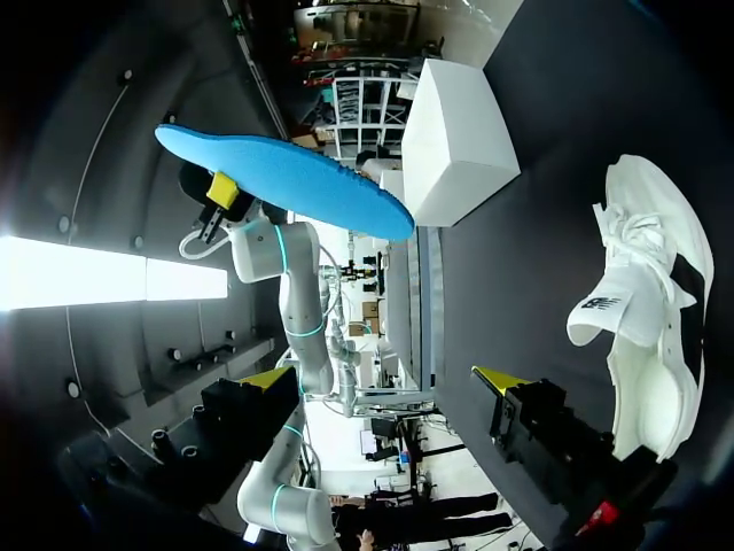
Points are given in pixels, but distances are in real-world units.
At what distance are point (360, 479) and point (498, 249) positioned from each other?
6.277m

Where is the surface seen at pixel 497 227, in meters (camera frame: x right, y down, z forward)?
(0.237, -0.115, 0.457)

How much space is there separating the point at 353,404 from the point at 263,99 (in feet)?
14.965

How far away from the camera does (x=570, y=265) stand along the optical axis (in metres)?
0.262

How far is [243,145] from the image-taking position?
4.22 inches

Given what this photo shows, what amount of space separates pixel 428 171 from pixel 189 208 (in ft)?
11.521

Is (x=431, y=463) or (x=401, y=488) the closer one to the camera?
(x=431, y=463)

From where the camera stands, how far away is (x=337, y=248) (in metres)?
4.571

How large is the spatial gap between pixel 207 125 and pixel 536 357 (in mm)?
4385

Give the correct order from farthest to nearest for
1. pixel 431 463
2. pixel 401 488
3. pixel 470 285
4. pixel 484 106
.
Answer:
pixel 401 488, pixel 431 463, pixel 470 285, pixel 484 106

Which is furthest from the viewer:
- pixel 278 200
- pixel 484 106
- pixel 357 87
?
pixel 357 87

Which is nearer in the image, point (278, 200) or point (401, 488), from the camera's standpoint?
point (278, 200)

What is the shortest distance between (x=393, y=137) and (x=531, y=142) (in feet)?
15.423

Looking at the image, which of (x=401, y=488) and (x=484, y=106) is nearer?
(x=484, y=106)

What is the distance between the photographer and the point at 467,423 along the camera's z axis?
0.589m

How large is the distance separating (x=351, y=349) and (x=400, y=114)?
13.070 feet

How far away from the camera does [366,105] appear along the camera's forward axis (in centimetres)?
326.1

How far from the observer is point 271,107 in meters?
3.052

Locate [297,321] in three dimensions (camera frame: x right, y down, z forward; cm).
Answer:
(-17.3, 7.9, 45.6)

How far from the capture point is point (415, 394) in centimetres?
199.9

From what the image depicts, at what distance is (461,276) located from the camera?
660 millimetres

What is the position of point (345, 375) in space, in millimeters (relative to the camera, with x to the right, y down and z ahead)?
(-295, 717, 1741)

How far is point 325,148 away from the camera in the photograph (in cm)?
443.1
